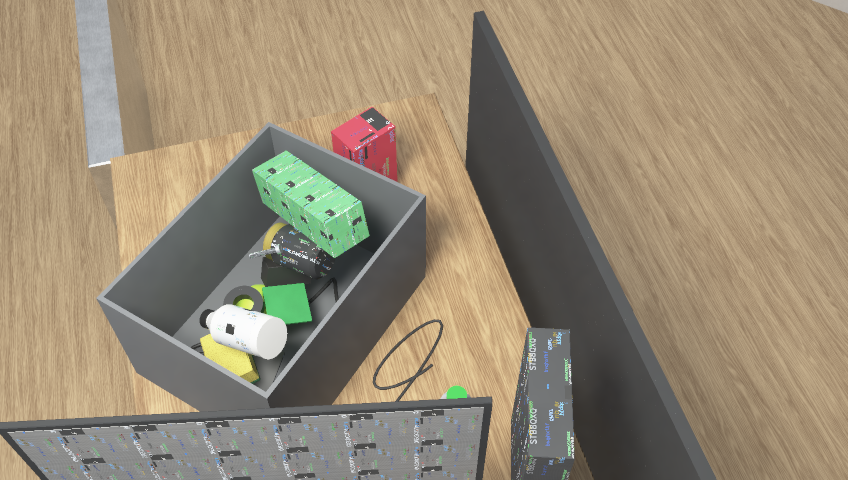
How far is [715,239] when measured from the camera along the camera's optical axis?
8.964ft

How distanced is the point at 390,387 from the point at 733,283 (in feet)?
5.10

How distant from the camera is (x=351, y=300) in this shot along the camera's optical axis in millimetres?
1288

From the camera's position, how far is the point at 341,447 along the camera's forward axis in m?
1.02

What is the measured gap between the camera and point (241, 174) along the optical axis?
1.45 m

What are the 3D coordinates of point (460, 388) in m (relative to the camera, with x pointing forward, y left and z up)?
(1.306, -0.053, -0.216)

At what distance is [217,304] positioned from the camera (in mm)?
1514

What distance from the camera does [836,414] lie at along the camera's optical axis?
238.7 centimetres

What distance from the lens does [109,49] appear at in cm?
244.9

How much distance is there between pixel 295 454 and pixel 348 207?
1.341 ft

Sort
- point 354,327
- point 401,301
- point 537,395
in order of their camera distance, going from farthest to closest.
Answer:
point 401,301 > point 354,327 > point 537,395

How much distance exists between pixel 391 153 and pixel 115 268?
4.624 ft

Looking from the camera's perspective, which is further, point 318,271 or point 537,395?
point 318,271

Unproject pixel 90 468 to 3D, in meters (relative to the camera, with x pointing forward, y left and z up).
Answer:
(1.028, 0.382, -0.261)

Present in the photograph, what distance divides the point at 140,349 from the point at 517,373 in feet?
1.91

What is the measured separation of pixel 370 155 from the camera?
5.049 feet

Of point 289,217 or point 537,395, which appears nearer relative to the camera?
point 537,395

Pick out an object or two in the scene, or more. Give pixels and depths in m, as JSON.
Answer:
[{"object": "box", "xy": [311, 203], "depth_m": 1.332}, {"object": "bottle", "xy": [246, 330], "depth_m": 1.293}]
